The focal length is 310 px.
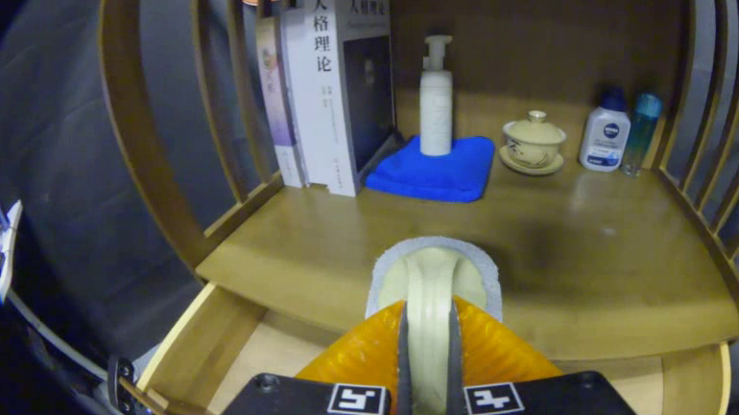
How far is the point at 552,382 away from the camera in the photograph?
0.187ft

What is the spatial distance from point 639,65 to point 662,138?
130 millimetres

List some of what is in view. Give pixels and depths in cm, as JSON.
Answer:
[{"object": "blue cloth", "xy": [432, 171], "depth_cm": 35.6}]

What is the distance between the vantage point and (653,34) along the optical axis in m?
0.20

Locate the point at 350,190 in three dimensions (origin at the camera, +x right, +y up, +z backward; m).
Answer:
(-0.022, 0.023, -0.363)

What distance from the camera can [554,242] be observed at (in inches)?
9.86

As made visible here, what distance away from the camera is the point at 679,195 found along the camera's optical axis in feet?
0.79

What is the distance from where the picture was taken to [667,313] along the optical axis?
143 millimetres

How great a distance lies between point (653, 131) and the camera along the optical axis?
0.27 m

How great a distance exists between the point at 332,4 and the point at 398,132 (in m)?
0.27

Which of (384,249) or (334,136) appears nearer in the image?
(384,249)

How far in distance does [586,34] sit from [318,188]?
428 millimetres

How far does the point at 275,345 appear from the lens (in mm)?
341

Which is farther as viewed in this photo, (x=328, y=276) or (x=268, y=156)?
(x=268, y=156)

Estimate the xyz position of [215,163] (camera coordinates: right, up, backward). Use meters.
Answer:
(-0.608, 0.175, -1.082)

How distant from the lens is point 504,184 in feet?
1.15

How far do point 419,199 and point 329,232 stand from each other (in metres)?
0.11
